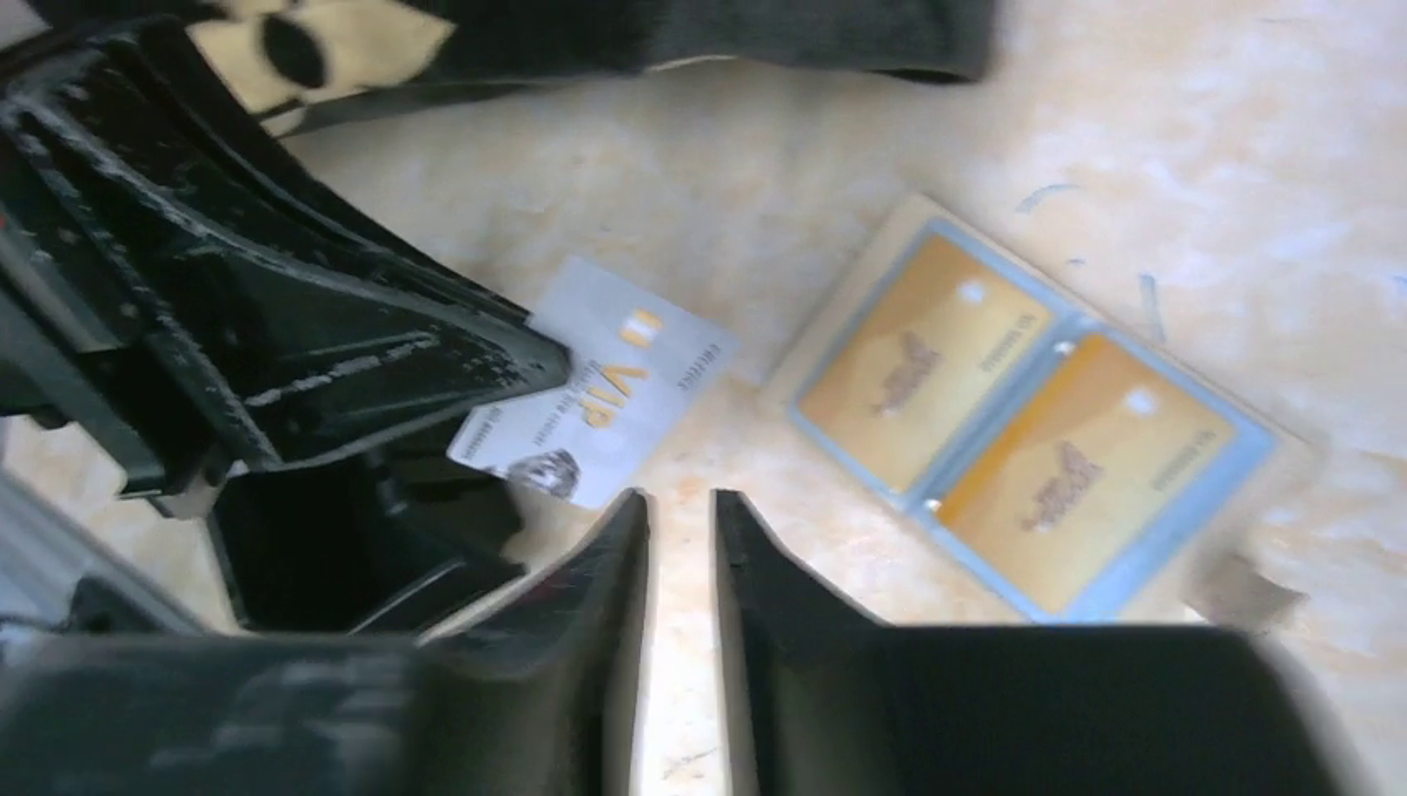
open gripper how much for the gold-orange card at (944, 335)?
5.3 centimeters
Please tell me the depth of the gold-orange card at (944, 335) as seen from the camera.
26.5 centimeters
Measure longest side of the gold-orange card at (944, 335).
8.6 centimeters
